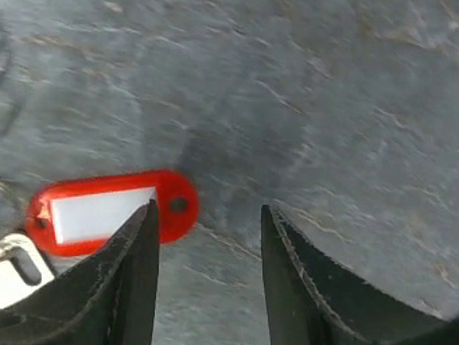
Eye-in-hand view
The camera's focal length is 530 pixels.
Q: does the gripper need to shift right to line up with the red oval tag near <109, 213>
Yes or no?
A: No
